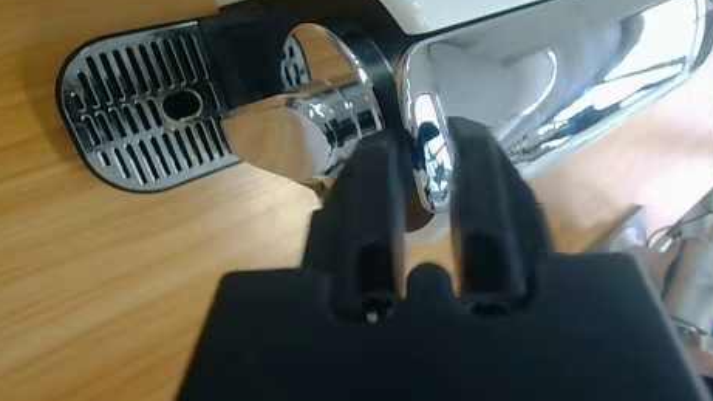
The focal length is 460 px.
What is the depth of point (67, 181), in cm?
24.6
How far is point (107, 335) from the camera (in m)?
0.271
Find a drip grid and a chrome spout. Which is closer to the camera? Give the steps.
Drip grid: at (135, 99), depth ≈ 23.8 cm
Chrome spout: at (305, 106), depth ≈ 13.6 cm
Compare the depths: 13.6 < 23.8
Answer: chrome spout
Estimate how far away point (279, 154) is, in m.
0.150
